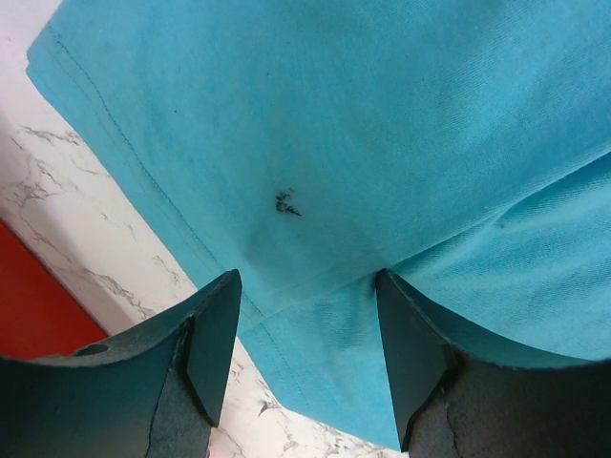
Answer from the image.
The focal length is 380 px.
[request] Find the difference in distance from the camera, pixel (27,349) versus pixel (449,266). Use a full sentence.
[reply] Pixel (27,349) is more remote from the camera than pixel (449,266) by 59 mm.
[request] Give the depth of pixel (70,273) relative to the camera. Tell me briefly.
[reply] Measured from the camera, pixel (70,273) is 225 mm away.
[request] Estimate how far from the lens pixel (317,410) is. Tell me briefly.
[reply] Pixel (317,410) appears at a camera distance of 197 mm.
[request] How far does the camera sit from pixel (109,153)? Tell me briefly.
[reply] Measured from the camera, pixel (109,153) is 168 mm away.
[request] Check whether the distance from the camera to pixel (363,293) is below 400 mm. True or false?
[reply] true
[request] What's the depth of pixel (338,334) in this frame? Tell me briefly.
[reply] The camera's distance to pixel (338,334) comes out to 175 mm.
[request] Between pixel (317,410) and pixel (70,273), how far is it? Use a full sentence.
[reply] Measured point to point, pixel (70,273) and pixel (317,410) are 167 mm apart.
